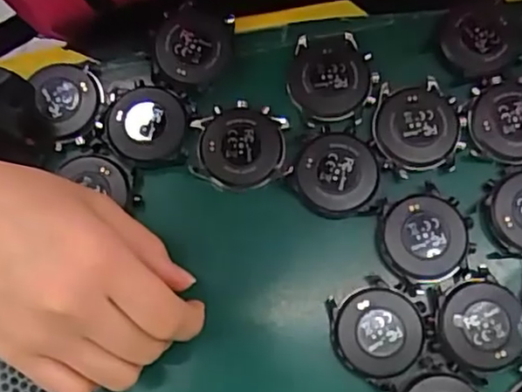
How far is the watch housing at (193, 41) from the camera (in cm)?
34.6
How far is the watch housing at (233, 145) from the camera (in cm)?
33.6
